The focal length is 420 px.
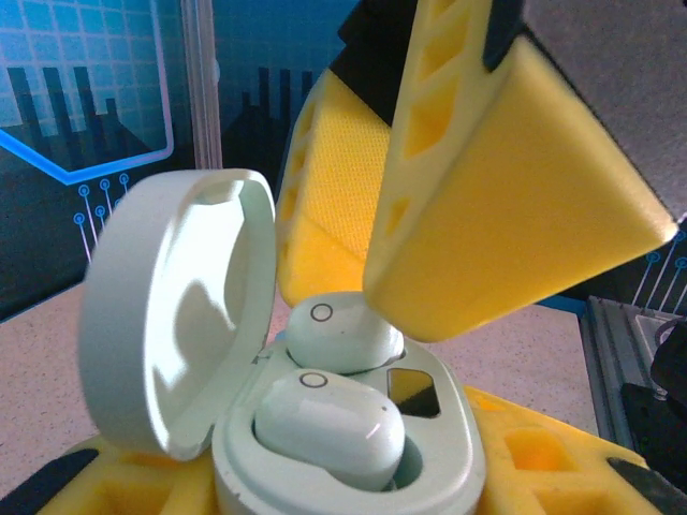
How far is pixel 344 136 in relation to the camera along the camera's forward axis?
0.105 meters

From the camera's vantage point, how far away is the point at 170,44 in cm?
70.6

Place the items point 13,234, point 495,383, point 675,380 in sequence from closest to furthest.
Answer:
point 675,380, point 495,383, point 13,234

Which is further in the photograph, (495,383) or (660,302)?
(660,302)

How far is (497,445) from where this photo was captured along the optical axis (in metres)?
0.065

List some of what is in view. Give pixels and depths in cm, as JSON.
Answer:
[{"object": "charging case", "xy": [456, 424], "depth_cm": 6.6}]

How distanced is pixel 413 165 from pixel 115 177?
730 mm

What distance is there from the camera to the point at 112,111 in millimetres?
639

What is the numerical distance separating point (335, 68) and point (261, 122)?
28.09 inches

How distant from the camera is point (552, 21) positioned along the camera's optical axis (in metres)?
0.046

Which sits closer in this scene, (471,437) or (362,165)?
(471,437)

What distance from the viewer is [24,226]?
0.560 m

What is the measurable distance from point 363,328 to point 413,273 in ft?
0.084

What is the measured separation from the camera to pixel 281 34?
0.695m

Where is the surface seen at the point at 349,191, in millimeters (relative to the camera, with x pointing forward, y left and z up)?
(104, -1, 16)

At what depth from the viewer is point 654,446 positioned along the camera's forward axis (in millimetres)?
397

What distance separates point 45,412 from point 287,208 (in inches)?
17.53

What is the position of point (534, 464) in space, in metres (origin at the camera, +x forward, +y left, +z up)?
(0.068, -0.032, -0.034)
